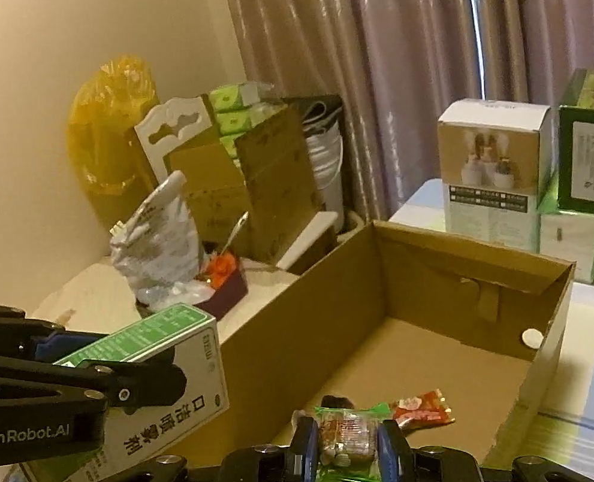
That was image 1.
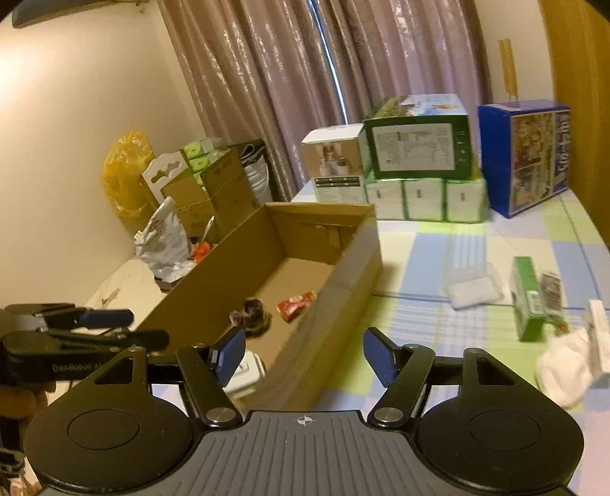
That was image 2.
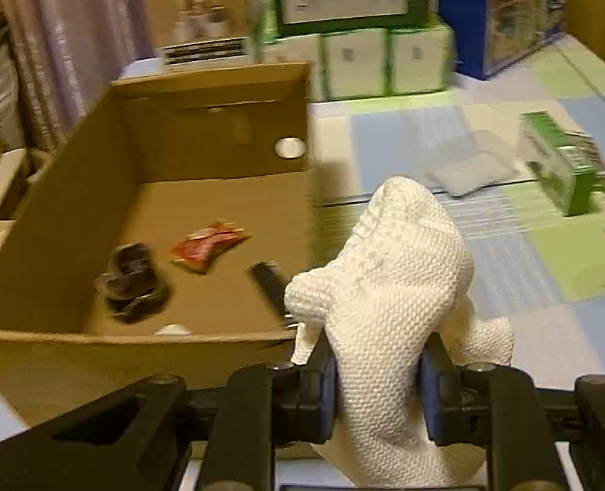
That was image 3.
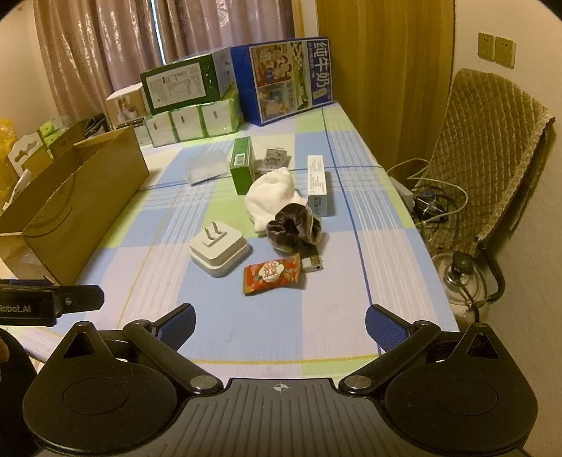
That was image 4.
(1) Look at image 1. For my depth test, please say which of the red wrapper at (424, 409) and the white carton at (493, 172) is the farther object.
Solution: My answer is the white carton.
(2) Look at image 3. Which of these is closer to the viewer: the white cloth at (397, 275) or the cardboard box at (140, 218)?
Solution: The white cloth is closer.
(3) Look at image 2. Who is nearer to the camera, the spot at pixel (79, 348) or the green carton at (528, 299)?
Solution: I'd say the spot at pixel (79, 348).
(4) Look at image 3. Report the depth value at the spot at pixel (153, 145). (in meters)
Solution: That's 0.56 metres.
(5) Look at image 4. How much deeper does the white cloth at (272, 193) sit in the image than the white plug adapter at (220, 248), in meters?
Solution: About 0.05 metres.
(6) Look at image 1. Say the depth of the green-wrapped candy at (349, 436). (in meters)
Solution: It's roughly 0.13 metres from the lens.
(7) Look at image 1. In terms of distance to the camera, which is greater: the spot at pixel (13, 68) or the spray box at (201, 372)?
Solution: I think the spot at pixel (13, 68).
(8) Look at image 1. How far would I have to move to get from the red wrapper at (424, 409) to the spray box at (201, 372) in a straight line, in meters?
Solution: roughly 0.25 metres
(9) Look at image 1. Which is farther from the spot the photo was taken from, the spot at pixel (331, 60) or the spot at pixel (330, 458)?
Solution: Probably the spot at pixel (331, 60).
